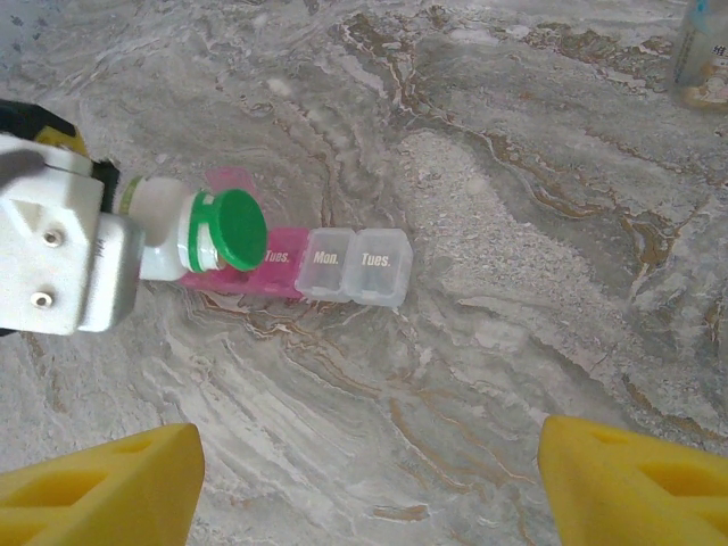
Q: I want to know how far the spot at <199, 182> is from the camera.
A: 339 mm
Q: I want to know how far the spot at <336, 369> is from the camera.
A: 234 mm
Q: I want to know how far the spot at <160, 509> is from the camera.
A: 77 mm
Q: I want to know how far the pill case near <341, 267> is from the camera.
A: 235 mm
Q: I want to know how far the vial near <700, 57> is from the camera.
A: 216 mm
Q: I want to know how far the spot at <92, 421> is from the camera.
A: 266 mm
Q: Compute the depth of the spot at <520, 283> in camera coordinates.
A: 225 mm
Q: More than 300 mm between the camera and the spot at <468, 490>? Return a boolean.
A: False
